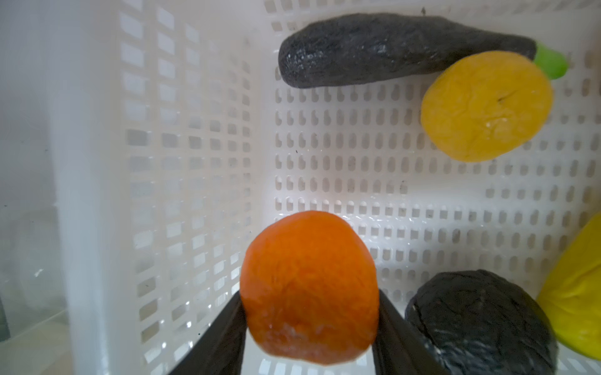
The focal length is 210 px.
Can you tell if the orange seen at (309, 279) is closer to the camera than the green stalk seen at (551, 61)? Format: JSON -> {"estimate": true}
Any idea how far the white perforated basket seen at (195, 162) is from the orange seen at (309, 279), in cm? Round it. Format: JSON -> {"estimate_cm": 8}
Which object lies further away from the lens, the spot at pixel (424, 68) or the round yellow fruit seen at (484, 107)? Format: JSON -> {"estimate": "spot at pixel (424, 68)"}
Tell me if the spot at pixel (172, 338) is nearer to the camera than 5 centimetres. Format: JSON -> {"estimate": false}
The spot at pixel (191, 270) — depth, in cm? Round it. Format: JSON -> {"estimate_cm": 11}
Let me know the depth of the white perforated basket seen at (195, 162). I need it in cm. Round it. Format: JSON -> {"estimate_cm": 11}
